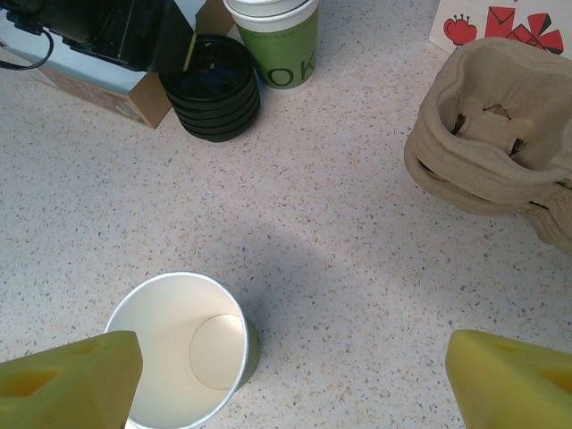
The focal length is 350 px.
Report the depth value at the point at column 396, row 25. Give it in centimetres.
41.3 centimetres
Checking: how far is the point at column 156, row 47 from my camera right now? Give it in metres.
0.267 metres
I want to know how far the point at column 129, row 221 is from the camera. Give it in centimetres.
36.0 centimetres
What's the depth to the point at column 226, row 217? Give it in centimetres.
34.7 centimetres
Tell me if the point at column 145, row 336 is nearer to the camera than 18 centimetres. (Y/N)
N
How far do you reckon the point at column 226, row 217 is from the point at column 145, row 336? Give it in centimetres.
14.1 centimetres
